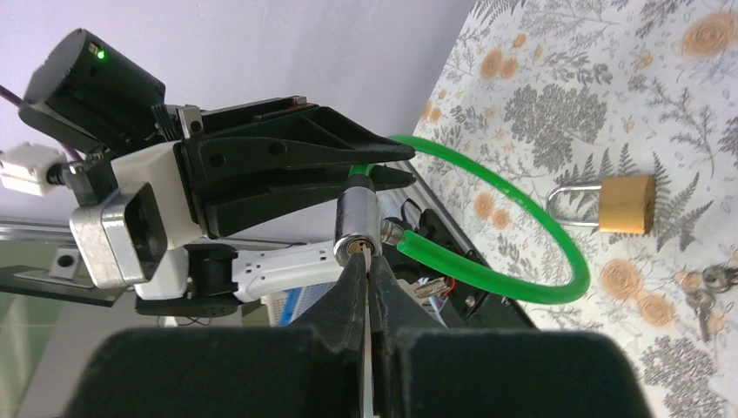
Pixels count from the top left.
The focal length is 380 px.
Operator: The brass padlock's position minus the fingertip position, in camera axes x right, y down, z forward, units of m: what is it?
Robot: 0.252, -0.039, 0.220
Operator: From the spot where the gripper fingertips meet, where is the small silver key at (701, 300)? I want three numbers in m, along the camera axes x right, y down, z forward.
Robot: 0.283, 0.056, 0.170
